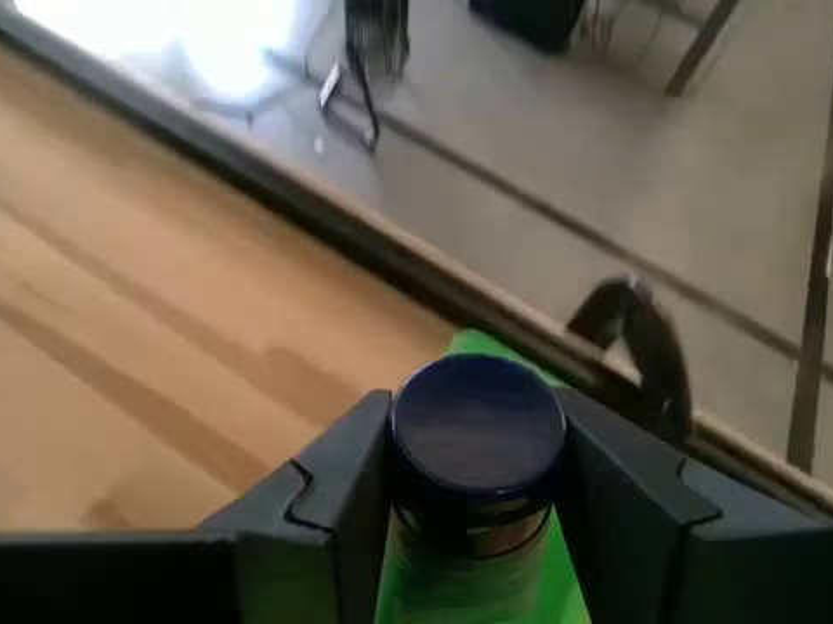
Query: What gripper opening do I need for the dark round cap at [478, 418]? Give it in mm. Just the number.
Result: 26
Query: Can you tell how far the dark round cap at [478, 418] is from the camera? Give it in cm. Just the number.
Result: 8.7
